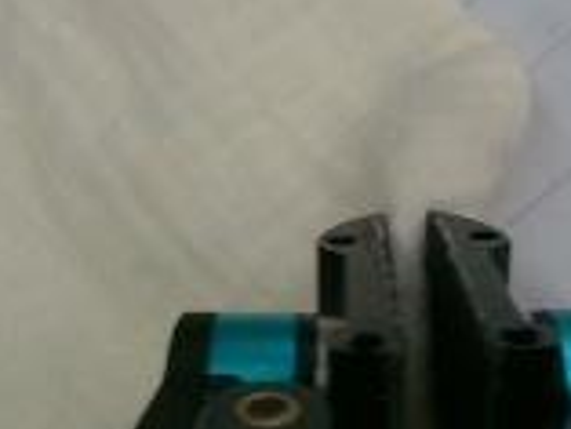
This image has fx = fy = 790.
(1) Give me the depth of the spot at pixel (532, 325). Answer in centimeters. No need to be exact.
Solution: 8 cm
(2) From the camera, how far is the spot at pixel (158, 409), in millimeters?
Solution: 78 mm
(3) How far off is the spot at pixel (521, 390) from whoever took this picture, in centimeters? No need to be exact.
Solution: 7 cm
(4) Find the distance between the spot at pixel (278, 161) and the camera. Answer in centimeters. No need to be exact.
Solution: 13 cm
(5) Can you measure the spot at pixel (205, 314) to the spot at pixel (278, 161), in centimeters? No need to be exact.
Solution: 5 cm
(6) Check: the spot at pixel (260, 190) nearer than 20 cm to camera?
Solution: Yes
